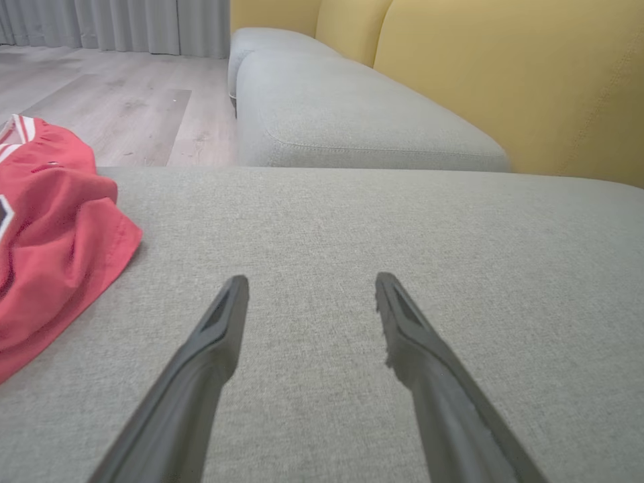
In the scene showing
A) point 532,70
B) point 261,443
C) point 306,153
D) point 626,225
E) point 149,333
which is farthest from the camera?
point 532,70

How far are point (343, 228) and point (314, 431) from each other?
171 mm

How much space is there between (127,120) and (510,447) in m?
1.86

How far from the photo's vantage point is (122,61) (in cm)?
264.9

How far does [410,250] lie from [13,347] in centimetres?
26.0

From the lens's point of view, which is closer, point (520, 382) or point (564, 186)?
point (520, 382)

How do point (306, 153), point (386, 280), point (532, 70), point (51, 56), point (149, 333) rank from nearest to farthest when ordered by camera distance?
point (386, 280)
point (149, 333)
point (306, 153)
point (532, 70)
point (51, 56)

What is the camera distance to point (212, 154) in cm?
134.1

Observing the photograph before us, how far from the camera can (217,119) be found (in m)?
1.71

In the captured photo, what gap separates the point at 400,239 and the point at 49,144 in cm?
34.9

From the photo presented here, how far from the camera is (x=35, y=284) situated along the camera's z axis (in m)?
0.16

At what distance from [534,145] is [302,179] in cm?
62.6

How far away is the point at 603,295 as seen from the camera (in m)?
0.26

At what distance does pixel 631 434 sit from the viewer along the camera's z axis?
0.569ft

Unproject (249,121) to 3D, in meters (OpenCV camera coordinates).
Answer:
(-0.174, -0.285, 0.786)

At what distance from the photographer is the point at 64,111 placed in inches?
60.57

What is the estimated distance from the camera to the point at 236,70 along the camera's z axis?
162.8 cm

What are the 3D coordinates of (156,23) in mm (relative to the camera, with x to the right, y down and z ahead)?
(-1537, -2037, 3005)

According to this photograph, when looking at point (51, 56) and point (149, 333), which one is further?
point (51, 56)

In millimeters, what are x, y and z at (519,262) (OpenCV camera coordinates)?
(166, 18, 278)

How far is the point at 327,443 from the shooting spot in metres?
0.15

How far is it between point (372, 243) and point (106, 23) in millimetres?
3875

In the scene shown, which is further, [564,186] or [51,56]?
[51,56]
